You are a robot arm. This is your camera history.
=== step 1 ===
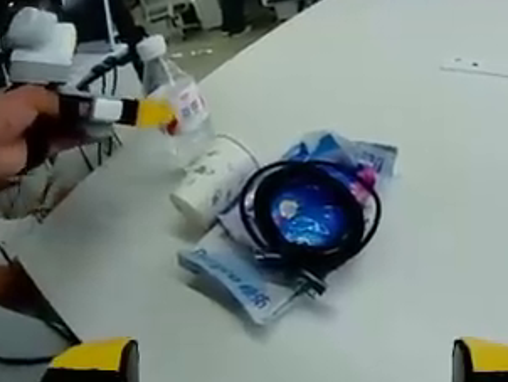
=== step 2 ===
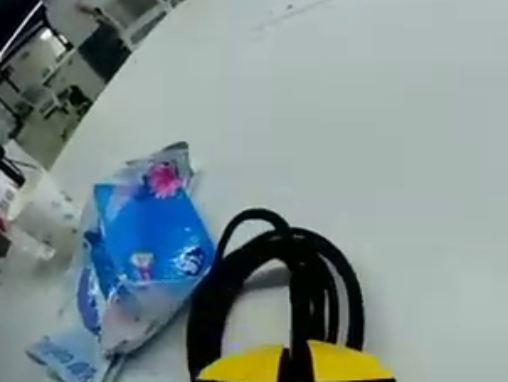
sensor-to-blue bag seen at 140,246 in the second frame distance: 23.1 cm
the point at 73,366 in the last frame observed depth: 21.0 cm
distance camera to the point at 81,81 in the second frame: 391.5 cm
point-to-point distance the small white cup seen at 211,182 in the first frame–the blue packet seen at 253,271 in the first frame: 9.7 cm
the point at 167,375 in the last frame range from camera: 18.7 cm
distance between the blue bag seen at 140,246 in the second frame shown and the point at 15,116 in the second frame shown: 540.7 cm
